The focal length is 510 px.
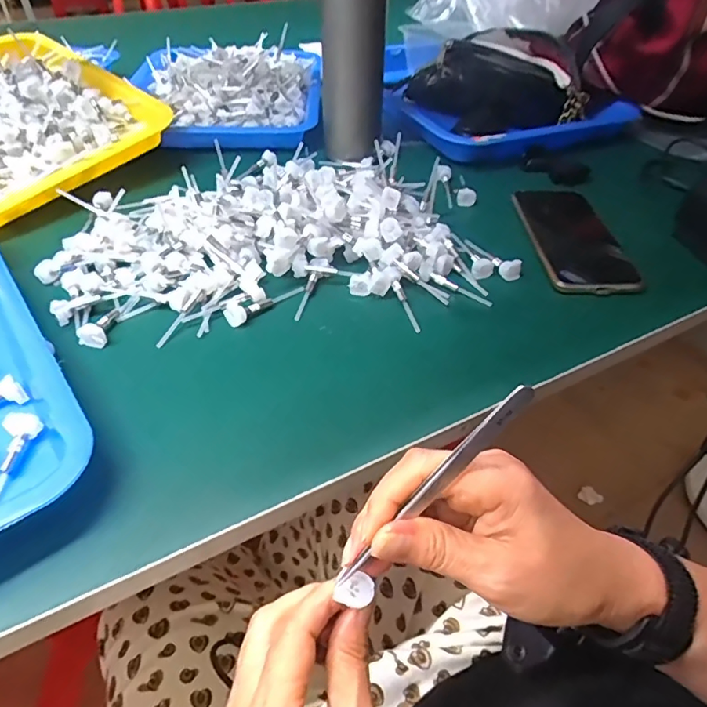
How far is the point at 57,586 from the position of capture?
26.0 centimetres

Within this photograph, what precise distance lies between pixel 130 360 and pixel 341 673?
0.25 meters

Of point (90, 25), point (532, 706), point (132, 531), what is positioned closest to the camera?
point (132, 531)

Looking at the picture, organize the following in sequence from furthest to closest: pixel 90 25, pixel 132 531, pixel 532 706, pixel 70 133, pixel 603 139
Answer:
1. pixel 90 25
2. pixel 603 139
3. pixel 70 133
4. pixel 532 706
5. pixel 132 531

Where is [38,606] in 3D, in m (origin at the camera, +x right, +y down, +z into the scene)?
(-0.155, 0.125, 0.252)

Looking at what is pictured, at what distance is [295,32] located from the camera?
0.76 m

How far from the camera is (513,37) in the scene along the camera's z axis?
0.62 m

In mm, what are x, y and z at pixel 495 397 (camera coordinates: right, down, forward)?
(96, 29, 342)

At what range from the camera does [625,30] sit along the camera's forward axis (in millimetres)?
571

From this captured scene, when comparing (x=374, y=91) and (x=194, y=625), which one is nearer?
(x=194, y=625)

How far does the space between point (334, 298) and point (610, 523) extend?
3.065 feet

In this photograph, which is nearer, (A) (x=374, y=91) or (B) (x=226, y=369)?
(B) (x=226, y=369)

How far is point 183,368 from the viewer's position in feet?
1.19

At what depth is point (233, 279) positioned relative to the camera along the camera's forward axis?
16.45 inches

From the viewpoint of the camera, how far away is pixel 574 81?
584 millimetres

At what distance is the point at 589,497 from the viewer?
1.06 m

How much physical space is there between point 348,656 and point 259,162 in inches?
19.63

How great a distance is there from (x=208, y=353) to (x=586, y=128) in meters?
0.49

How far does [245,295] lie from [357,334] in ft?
0.31

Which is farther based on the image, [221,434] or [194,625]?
[194,625]

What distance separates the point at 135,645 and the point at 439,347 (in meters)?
0.38

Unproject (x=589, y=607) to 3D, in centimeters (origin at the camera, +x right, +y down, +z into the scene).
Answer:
(10.6, 11.5, 22.9)

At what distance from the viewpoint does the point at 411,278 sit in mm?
419
